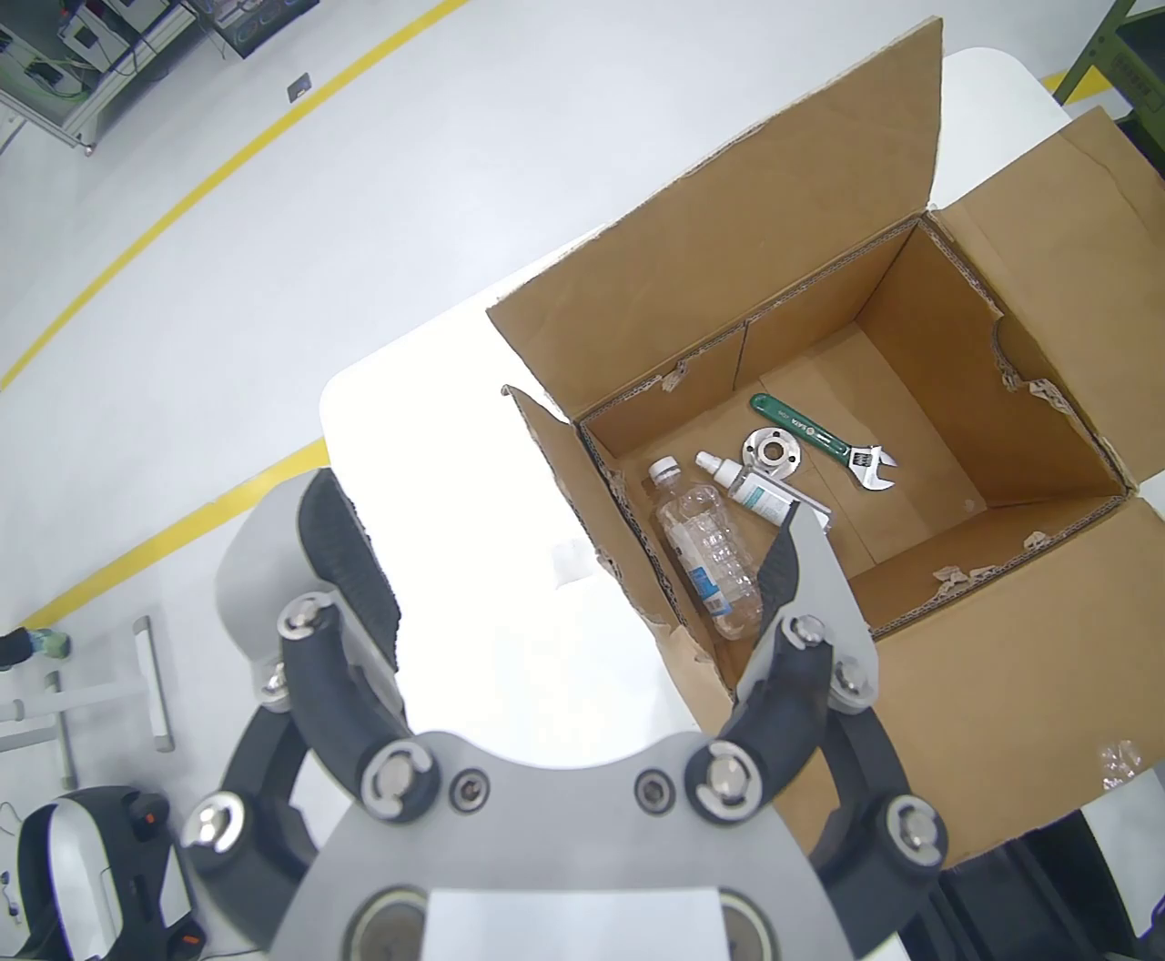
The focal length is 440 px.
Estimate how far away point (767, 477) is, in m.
0.426
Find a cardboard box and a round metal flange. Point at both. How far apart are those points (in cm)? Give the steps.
Cardboard box: pixel (988, 338), depth: about 30.3 cm
Round metal flange: pixel (770, 451), depth: about 44.9 cm
Difference in the image plane: about 12.7 cm
Depth difference = 44.9 - 30.3 = 14.6 cm
Total distance = sqrt(difference in the image plane^2 + depth difference^2) = sqrt(12.7^2 + 14.6^2) = 19.4 cm
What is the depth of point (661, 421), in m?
0.441
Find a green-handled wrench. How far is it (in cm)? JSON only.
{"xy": [863, 461], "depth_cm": 42.6}
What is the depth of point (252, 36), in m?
1.779
